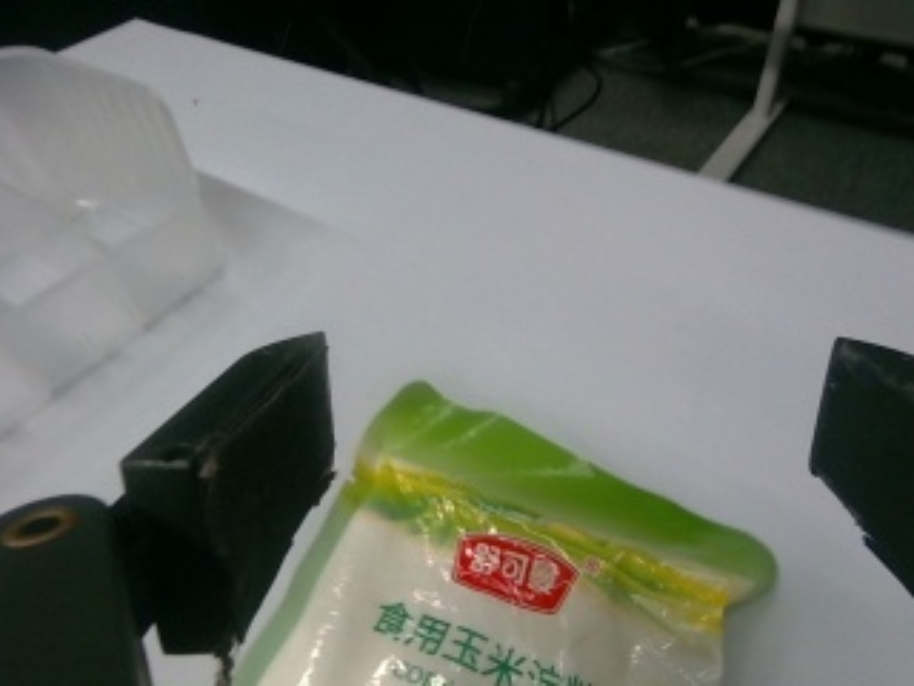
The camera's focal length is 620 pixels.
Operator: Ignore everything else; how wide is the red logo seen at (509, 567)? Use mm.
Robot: Roughly 18 millimeters
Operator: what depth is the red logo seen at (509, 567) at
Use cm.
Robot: Roughly 19.9 centimeters
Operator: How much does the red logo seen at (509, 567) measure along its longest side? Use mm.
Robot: Roughly 38 millimeters
